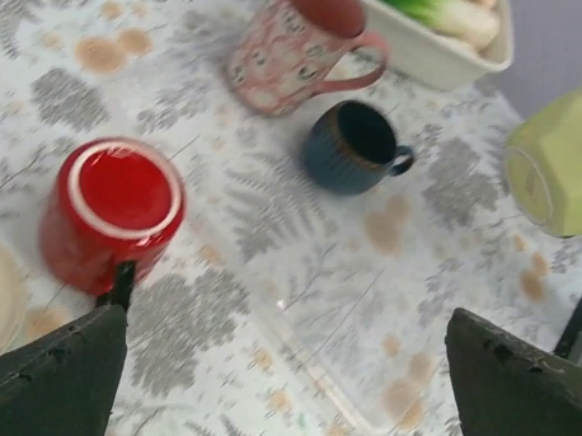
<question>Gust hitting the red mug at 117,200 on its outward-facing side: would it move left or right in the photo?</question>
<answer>right</answer>
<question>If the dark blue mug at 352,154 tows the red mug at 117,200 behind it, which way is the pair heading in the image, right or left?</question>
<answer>right</answer>
